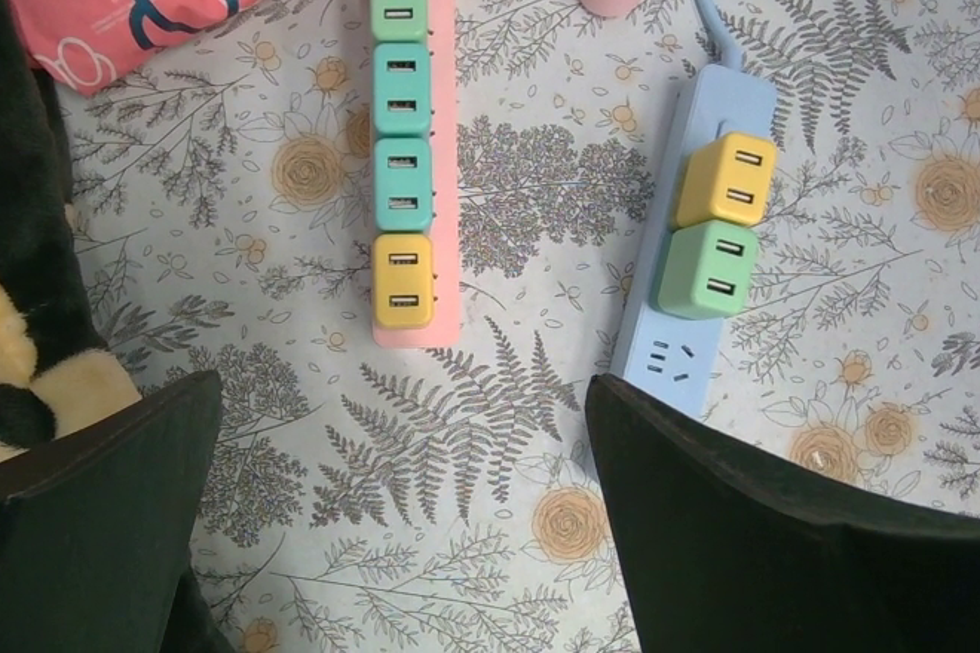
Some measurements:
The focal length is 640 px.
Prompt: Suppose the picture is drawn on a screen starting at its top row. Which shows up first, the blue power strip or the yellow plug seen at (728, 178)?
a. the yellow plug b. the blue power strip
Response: a. the yellow plug

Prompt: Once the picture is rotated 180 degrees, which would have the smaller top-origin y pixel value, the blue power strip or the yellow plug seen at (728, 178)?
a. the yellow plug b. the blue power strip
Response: b. the blue power strip

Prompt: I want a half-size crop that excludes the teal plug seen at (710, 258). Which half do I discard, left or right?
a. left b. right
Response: b. right

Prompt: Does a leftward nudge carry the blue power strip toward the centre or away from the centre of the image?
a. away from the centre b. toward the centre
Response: b. toward the centre

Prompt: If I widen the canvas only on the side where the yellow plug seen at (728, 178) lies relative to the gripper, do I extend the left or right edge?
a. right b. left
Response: a. right

